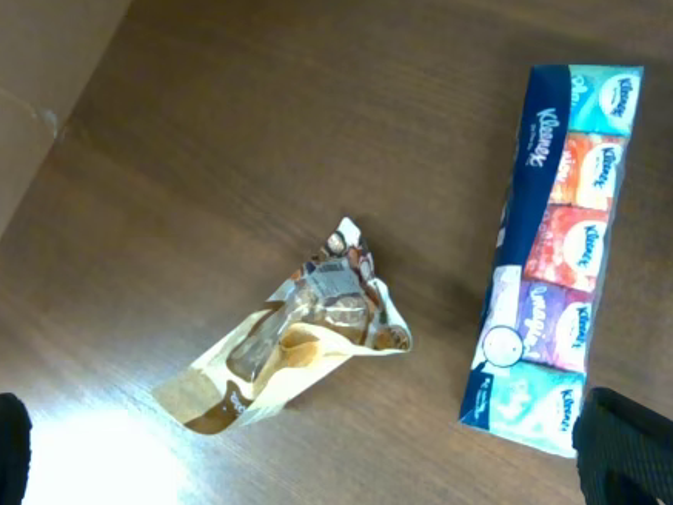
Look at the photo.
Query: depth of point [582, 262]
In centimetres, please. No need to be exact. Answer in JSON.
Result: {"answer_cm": 33}
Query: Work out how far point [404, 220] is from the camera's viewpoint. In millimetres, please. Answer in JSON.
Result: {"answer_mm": 430}
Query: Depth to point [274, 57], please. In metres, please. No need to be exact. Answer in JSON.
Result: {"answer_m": 0.50}
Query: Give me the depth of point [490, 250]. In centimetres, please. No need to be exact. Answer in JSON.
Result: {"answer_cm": 41}
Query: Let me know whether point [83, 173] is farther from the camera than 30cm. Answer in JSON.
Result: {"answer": true}
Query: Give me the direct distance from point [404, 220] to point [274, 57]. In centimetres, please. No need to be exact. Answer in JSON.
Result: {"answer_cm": 22}
